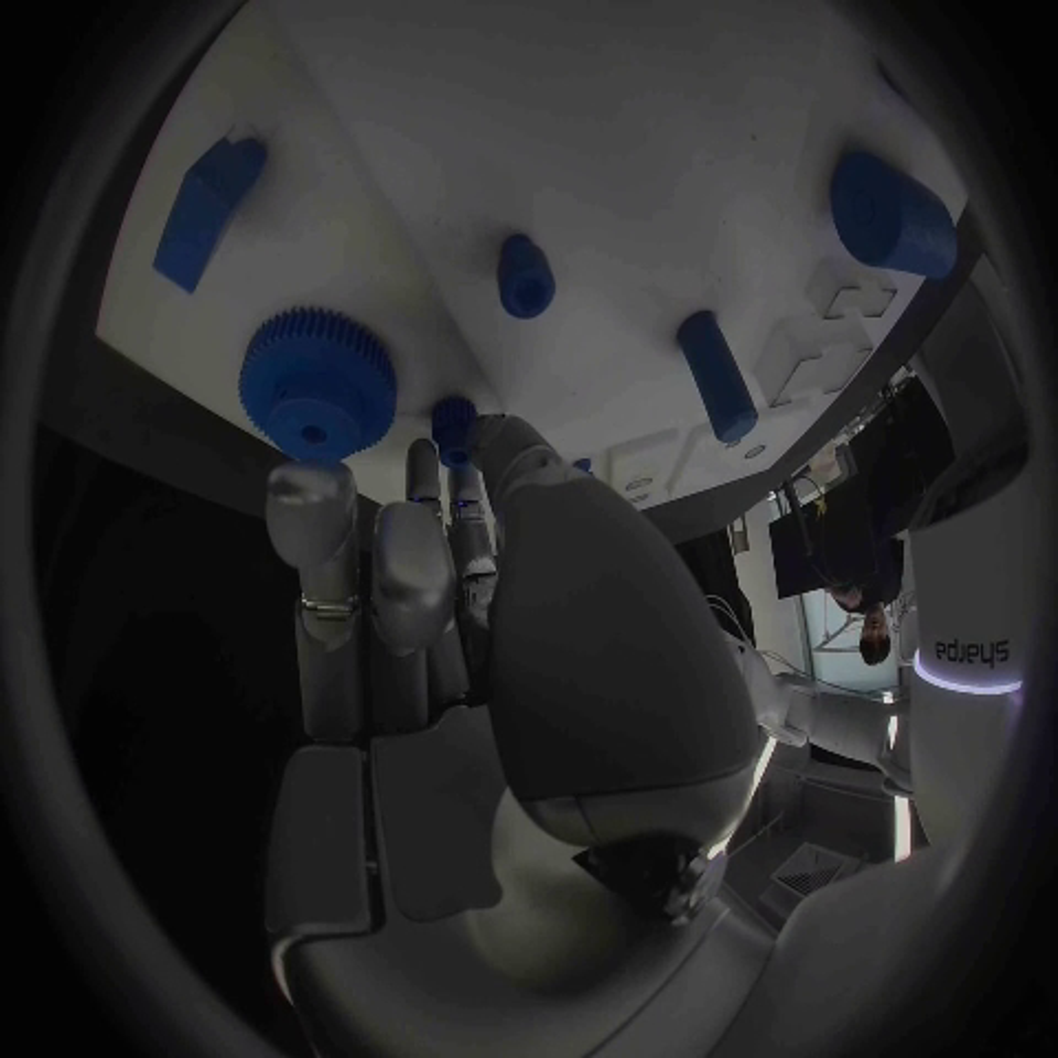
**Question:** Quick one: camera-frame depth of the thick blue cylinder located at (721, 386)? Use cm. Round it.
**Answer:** 8 centimetres

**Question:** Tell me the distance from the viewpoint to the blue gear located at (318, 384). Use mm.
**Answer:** 80 millimetres

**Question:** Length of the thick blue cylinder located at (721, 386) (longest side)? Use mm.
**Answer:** 39 millimetres

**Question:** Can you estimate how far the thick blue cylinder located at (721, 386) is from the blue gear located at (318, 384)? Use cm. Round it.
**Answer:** 13 centimetres

